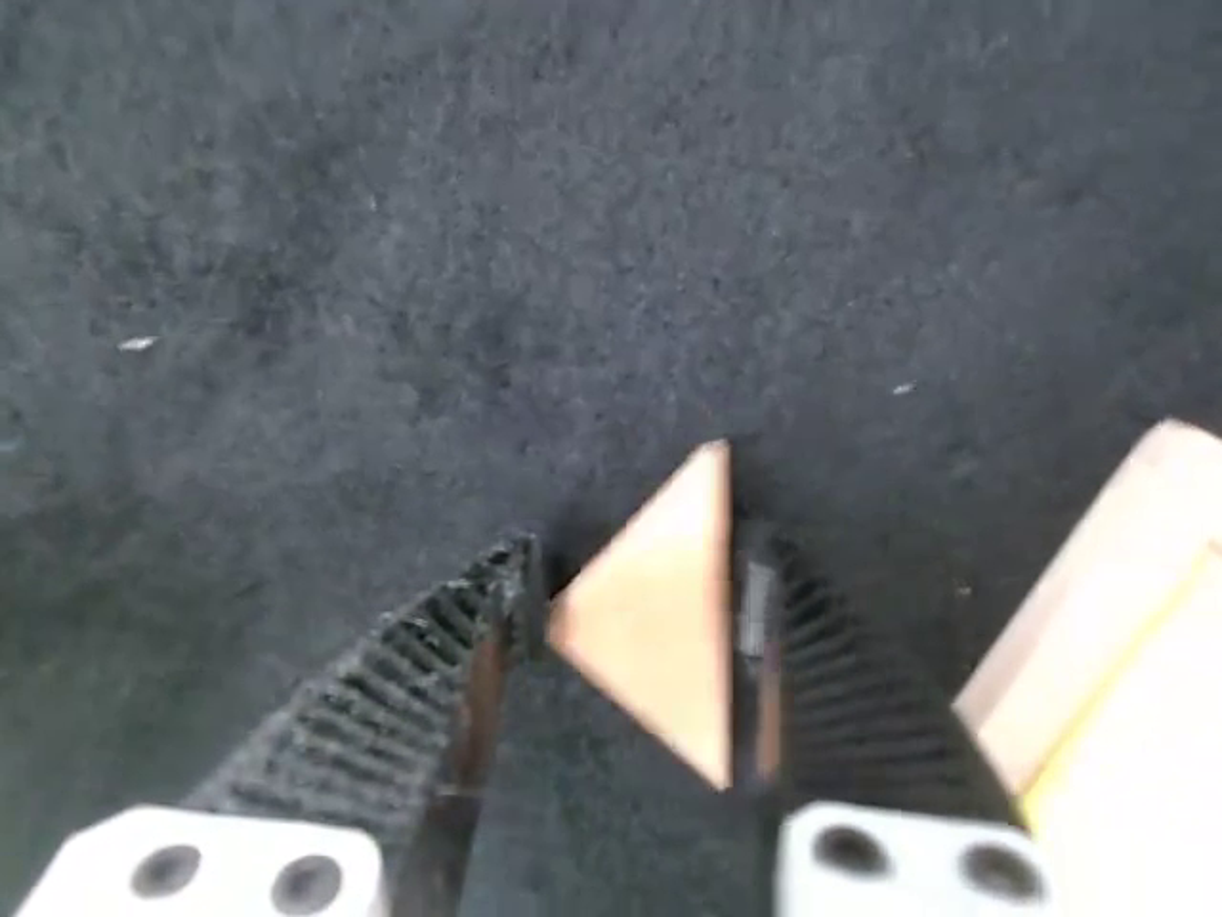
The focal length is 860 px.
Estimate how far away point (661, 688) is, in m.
0.123
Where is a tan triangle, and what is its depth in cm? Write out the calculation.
Location: (642, 616)
Opposite edges: (552, 615), (728, 615)
Size in the image = 728 - 552 = 176 px
True size ~ 2.5 cm
Distance from the camera = focal length * true size / size in the image = 860 * 2.5 / 176 = 12.2 cm
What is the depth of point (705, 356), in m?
0.115
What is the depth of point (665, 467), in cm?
12.0
